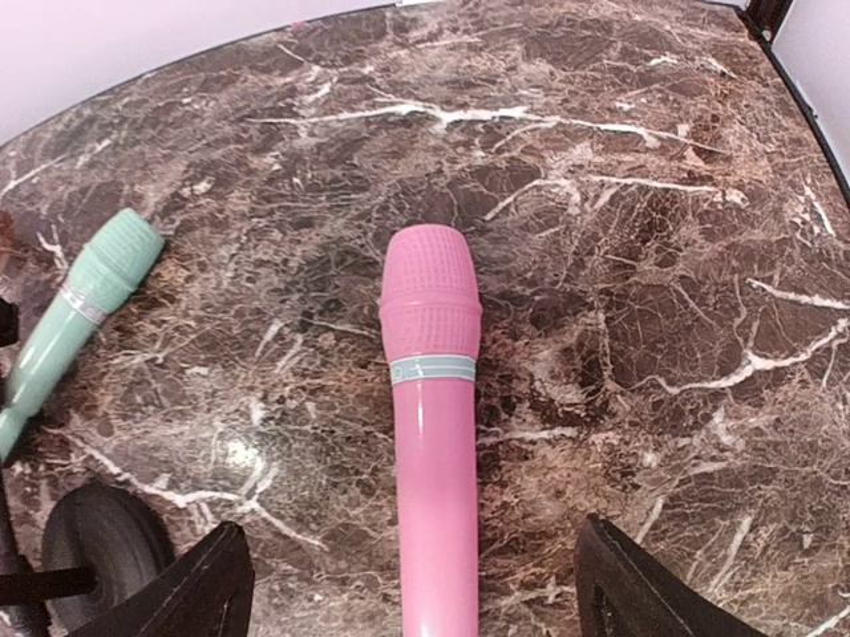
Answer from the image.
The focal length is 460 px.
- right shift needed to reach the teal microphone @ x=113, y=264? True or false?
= false
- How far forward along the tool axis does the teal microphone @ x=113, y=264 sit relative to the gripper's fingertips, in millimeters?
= 160
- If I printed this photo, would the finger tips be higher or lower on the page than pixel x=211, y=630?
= higher
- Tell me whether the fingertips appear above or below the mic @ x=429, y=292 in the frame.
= below
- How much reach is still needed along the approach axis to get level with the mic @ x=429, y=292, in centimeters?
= 10.9
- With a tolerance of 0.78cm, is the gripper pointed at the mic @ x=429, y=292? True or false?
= false
